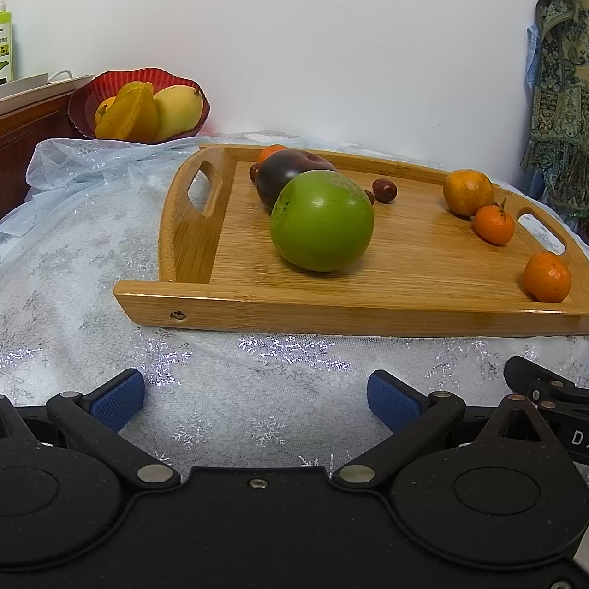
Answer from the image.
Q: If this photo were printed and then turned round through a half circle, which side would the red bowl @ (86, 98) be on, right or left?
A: right
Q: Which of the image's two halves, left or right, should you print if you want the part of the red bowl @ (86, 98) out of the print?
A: right
